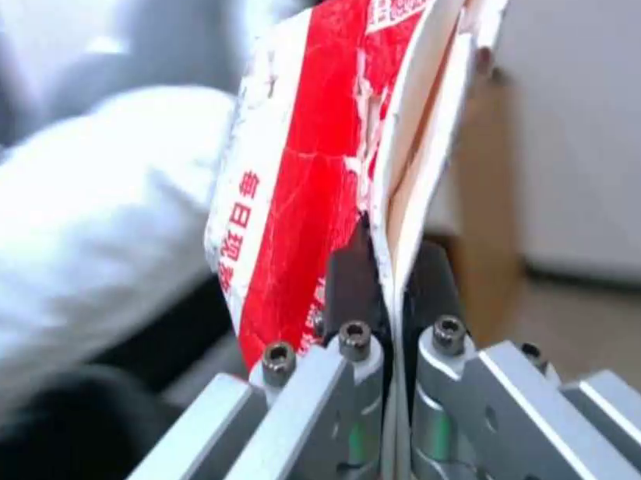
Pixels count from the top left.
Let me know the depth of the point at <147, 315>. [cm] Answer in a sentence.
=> The camera is separated from the point at <147, 315> by 73.8 centimeters.
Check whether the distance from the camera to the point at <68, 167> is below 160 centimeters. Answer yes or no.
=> Yes.
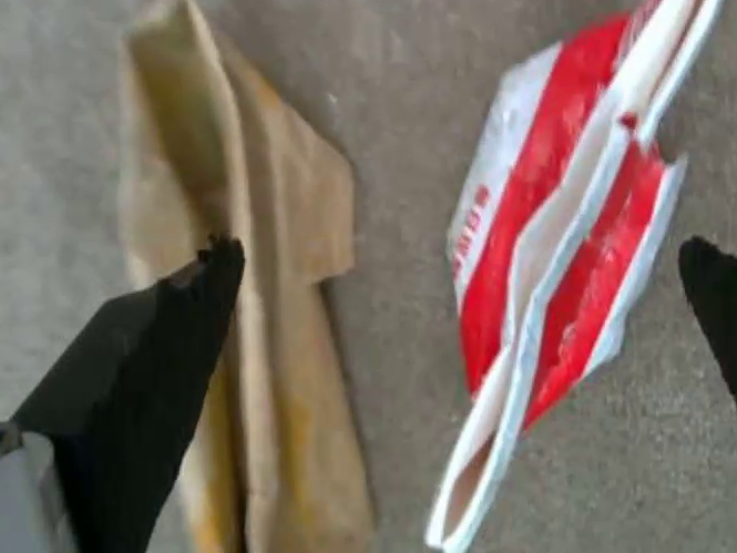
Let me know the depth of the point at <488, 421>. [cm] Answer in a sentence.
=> The camera is separated from the point at <488, 421> by 15.8 centimeters.
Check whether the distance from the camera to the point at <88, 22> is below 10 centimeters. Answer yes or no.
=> No.
